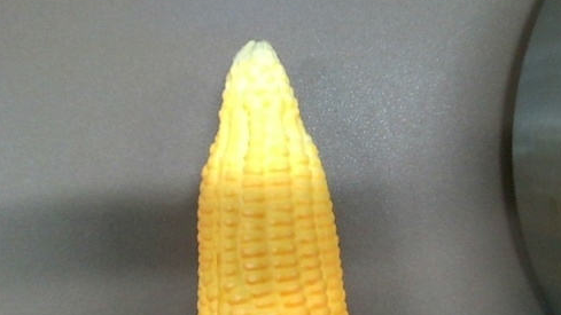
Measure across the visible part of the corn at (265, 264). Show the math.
Physical size ≈ 4.3 cm
Endpoints: (199, 269), (338, 260)
Size in the image = √((338 - 199)² + (269 - 260)²) = 139 px
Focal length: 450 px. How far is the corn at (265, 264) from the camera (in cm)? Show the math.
Distance from the camera = focal length · physical size / size in the image = 450 · 4.3 / 139 = 13.9 cm
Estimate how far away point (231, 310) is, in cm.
13.0
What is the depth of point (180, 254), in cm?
15.6
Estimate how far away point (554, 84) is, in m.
0.13
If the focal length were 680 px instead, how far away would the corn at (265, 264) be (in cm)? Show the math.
Distance from the camera = focal length · physical size / size in the image = 680 · 4.3 / 139 = 21.0 cm
